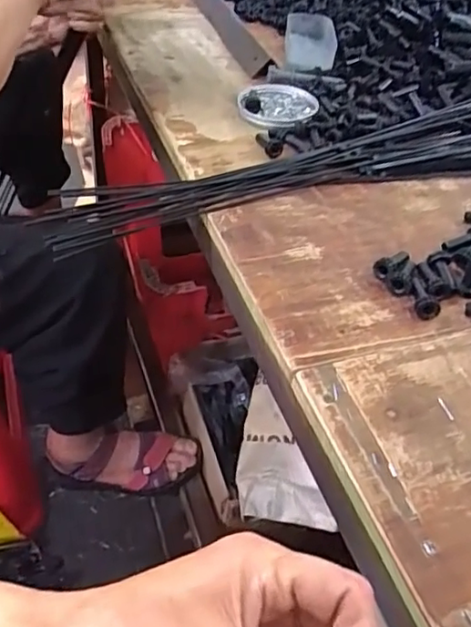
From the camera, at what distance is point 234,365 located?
1.09m

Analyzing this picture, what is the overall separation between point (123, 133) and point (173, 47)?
272mm

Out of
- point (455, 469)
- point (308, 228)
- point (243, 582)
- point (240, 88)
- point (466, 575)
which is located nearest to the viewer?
point (243, 582)

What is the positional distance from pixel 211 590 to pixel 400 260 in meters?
0.34

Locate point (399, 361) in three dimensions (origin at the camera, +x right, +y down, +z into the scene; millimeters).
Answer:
(115, 33, 435)

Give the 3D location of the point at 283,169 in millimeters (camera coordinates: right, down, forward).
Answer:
(47, -142, 586)

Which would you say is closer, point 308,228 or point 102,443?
point 308,228

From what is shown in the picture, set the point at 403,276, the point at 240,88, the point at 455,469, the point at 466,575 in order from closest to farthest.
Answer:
the point at 466,575 → the point at 455,469 → the point at 403,276 → the point at 240,88

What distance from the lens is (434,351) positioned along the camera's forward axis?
44.6 centimetres

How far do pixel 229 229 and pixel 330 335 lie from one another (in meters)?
0.14

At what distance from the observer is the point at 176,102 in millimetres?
676

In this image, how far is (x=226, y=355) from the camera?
1124mm

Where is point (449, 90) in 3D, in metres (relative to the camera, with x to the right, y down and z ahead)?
(0.245, -0.255, 0.688)

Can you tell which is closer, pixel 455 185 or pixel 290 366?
pixel 290 366

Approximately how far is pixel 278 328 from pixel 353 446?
0.334ft

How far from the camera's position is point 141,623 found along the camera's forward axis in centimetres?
22.7

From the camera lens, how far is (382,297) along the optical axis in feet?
1.58

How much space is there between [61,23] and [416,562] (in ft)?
2.48

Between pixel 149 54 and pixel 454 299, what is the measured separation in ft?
1.76

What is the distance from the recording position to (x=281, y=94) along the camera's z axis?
697 millimetres

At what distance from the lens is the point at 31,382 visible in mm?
737

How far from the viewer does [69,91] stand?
3.760 ft
